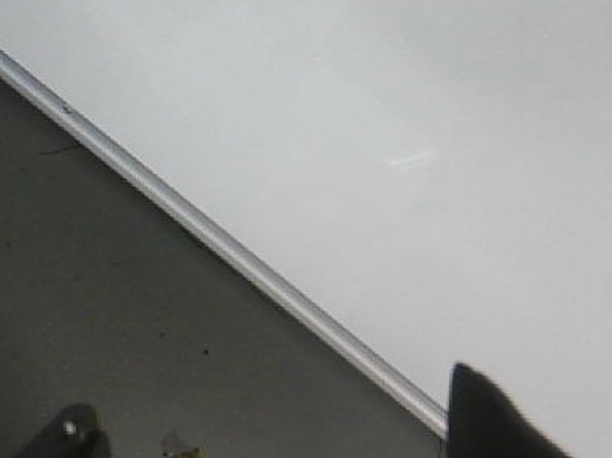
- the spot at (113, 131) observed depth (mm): 464
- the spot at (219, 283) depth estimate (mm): 1145
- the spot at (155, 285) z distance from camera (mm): 1127
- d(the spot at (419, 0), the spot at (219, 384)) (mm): 829
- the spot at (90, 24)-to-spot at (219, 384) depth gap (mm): 657
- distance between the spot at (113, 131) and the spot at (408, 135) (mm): 187
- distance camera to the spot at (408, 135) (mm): 377
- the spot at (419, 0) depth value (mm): 346
